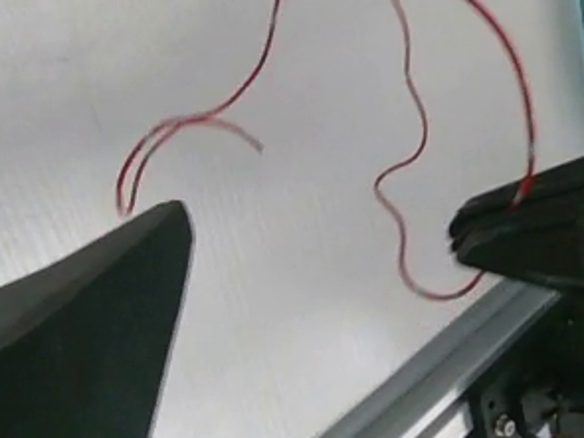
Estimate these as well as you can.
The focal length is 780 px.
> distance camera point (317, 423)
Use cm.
41.8 cm
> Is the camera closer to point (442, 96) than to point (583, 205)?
No
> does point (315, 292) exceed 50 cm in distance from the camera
No
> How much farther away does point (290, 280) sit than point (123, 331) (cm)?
27.0 cm
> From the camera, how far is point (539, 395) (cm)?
53.0 cm
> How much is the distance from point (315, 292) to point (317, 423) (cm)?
7.1 cm
